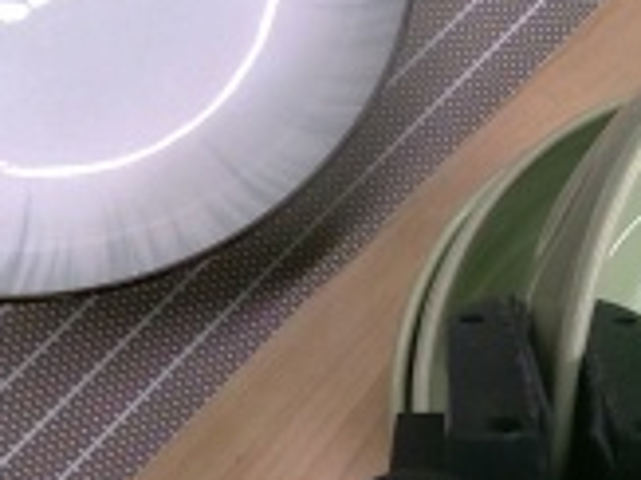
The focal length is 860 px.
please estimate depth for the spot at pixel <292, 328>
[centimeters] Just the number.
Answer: 22.8
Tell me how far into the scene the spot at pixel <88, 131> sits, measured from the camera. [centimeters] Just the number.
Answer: 22.1
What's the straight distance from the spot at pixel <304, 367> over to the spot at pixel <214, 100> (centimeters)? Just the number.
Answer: 7.2
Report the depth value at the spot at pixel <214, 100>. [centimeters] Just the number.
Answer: 22.5
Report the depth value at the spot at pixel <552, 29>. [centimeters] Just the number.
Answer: 24.5
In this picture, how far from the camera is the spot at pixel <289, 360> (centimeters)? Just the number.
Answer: 22.7
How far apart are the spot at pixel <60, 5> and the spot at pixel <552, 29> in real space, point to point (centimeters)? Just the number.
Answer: 13.0
